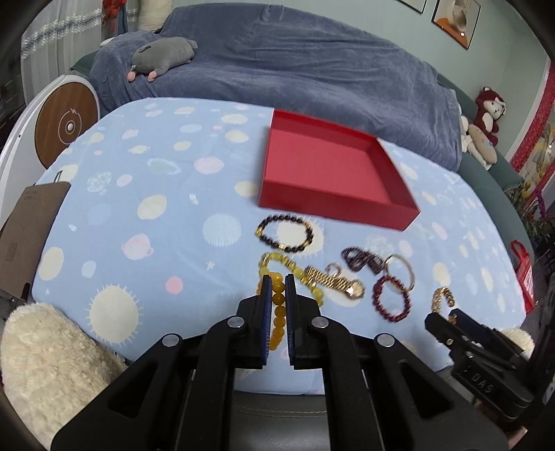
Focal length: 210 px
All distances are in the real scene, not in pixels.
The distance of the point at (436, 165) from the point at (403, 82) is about 37 inches.
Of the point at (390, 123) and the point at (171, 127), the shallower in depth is the point at (171, 127).
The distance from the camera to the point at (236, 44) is 38 inches.
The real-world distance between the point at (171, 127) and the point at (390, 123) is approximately 40 inches.
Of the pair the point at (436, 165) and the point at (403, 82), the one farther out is the point at (403, 82).
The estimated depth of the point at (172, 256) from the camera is 8 inches.
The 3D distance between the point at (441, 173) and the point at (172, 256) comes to 30 inches.
